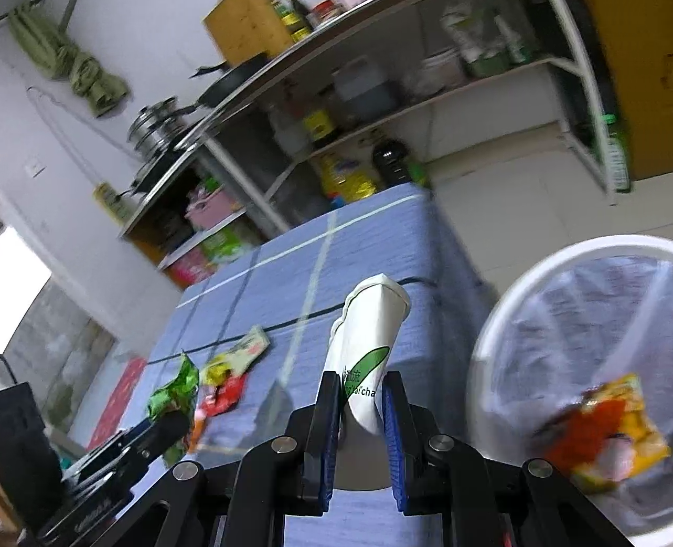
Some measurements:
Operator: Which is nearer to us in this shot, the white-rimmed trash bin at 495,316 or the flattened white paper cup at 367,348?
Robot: flattened white paper cup
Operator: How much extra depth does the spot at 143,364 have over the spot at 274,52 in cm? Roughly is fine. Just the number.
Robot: 95
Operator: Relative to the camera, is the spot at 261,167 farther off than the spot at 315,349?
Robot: yes
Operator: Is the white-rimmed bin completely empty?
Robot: No, there is a colourful wrapper inside it.
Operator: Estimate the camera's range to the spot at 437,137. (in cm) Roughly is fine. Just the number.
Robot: 113
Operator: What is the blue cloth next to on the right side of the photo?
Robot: A round, white-rimmed bin
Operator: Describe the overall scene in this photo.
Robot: A black gripper holds a crumpled white paper cup with a green leaf design above a surface covered in blue cloth, where some colourful wrappers lie. To the right is a white-rimmed bin with a plastic liner and a wrapper inside. Behind them, the tilted view shows metal shelves with pans, bottles and other kitchen items against a pale wall.
